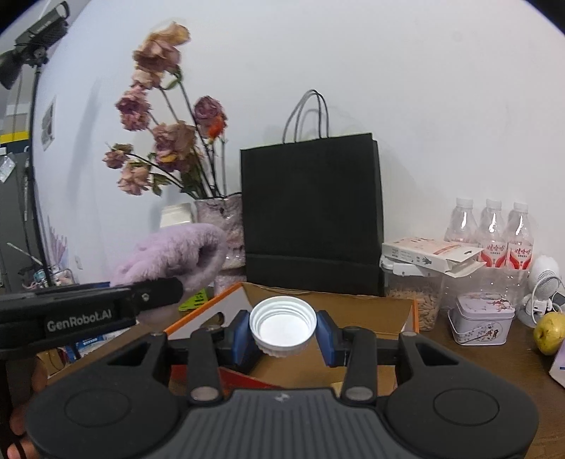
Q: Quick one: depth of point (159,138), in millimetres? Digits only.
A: 384
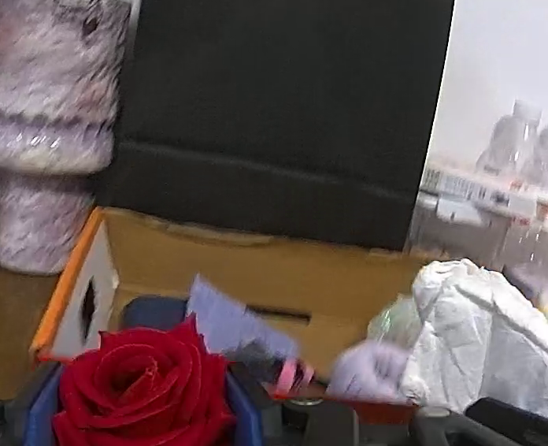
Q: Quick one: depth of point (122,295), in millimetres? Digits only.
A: 465
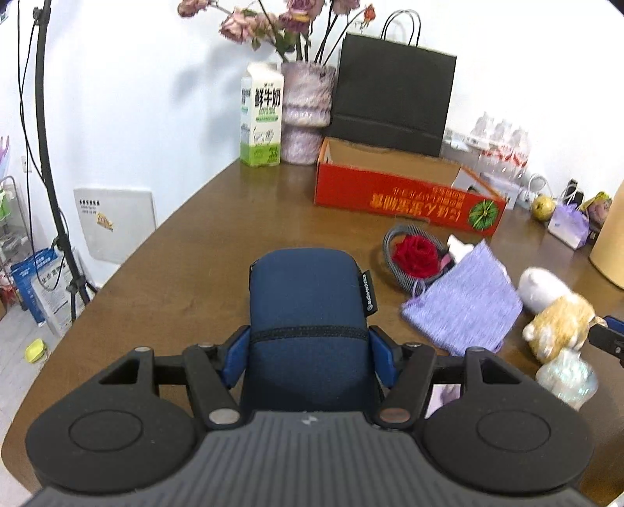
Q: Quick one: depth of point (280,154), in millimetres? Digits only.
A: 655
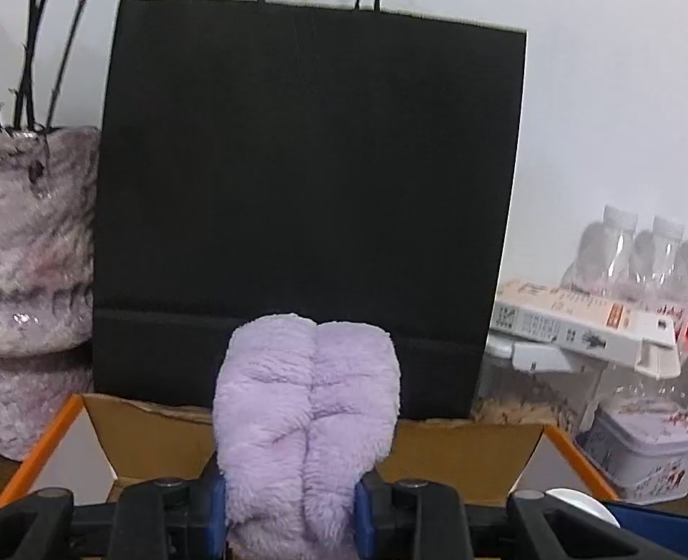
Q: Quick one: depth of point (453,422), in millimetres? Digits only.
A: 345
